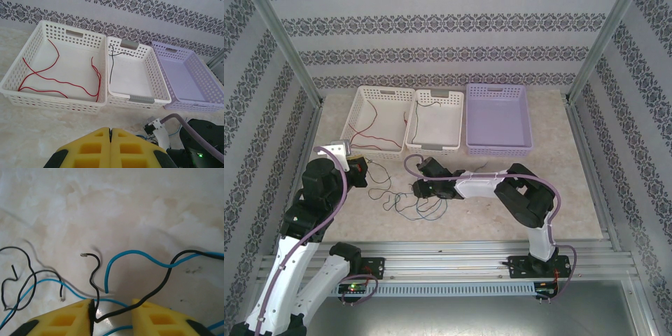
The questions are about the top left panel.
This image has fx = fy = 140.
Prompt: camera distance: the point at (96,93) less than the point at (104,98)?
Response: no

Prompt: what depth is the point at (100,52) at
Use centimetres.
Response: about 57.9 centimeters

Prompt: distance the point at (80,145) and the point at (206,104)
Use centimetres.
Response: about 53.4 centimeters

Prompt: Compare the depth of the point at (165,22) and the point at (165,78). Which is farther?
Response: the point at (165,22)

